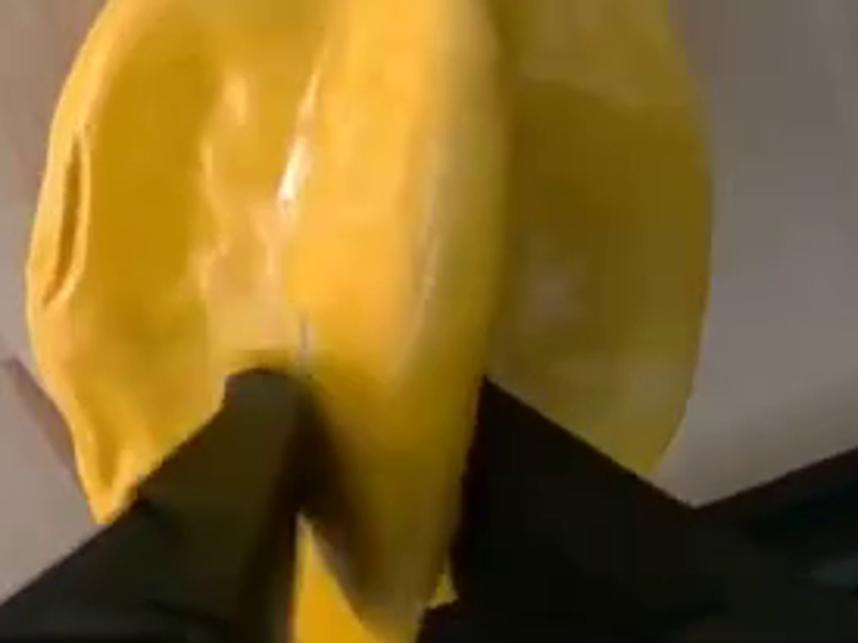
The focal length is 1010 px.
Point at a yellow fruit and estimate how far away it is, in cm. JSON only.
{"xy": [372, 201], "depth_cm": 8.6}
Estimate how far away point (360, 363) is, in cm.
8.6
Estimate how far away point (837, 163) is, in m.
0.16
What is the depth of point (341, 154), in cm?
9.0
